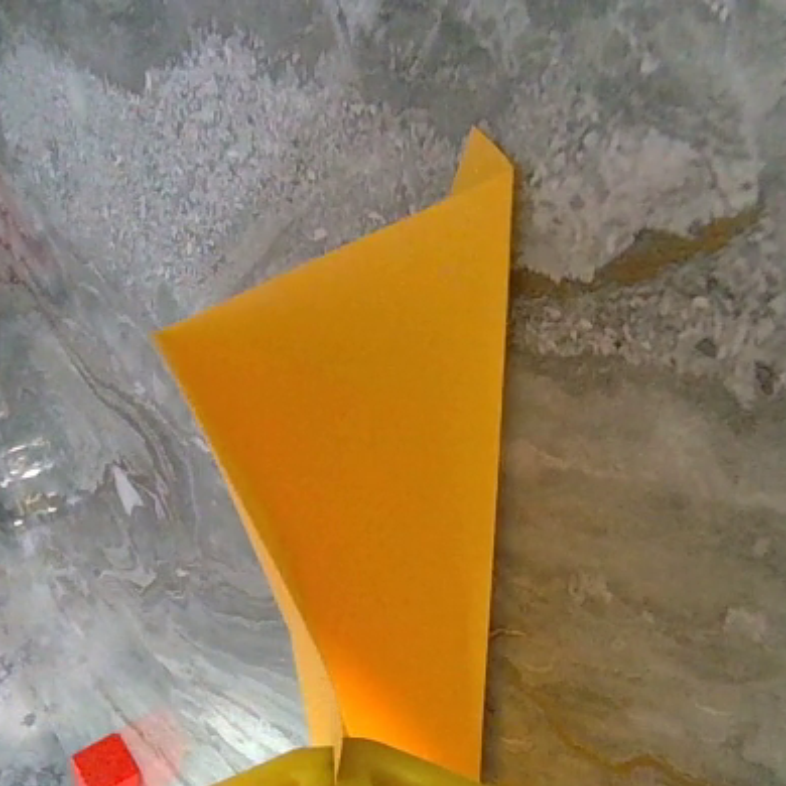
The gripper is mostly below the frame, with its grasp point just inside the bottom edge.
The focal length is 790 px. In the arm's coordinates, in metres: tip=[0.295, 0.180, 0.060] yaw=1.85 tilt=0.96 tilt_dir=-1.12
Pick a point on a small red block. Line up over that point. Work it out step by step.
Small red block: at (105, 776)
Where the gripper would land: (585, 624)
Error right in the image ≈ -0.258 m
Error up in the image ≈ -0.298 m
Image right, in the arm's axes = (cos(yaw), sin(yaw)) = (cos(1.85), sin(1.85)) = (-0.276, 0.961)
Image up, in the arm's axes = (-sin(yaw), cos(yaw)) = (-0.961, -0.276)
Move = error right × image right + error up × image up = -0.258 × (-0.276, 0.961) + (-0.298) × (-0.961, -0.276) = (0.358, -0.166) m
Target = tip + move = (0.295, 0.180) + (0.358, -0.166) = (0.653, 0.014) m
Length of the move = √(0.358² + (-0.166)²) = 0.395 m
Lined up before the move (within 0.02 m)? 0.395 ≥ 0.02, so no
